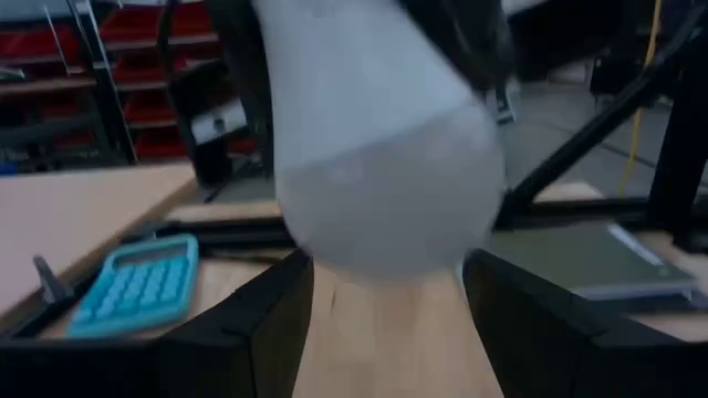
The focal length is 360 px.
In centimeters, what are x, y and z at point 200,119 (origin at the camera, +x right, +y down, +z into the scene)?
(-7.7, -4.1, 17.7)

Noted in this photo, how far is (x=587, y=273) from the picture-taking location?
0.35 meters

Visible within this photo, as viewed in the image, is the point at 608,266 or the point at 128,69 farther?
the point at 128,69

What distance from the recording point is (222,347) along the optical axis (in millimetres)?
49

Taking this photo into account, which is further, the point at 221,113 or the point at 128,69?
the point at 128,69

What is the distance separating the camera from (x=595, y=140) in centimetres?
47.8

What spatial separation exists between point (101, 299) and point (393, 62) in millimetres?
406

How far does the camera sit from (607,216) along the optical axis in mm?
462

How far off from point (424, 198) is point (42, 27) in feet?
13.20

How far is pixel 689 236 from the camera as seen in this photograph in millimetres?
416

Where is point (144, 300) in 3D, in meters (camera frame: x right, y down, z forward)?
(-0.210, 0.097, 0.351)

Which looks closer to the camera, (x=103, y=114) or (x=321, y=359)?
(x=321, y=359)

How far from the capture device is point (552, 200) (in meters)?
0.51

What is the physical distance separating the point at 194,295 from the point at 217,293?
26 mm

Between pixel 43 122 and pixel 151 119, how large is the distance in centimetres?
86.1

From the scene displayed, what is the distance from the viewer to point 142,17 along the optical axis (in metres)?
2.68

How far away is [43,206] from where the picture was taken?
721mm

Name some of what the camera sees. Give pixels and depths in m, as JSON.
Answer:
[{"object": "white globe", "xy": [381, 181], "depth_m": 0.084}]
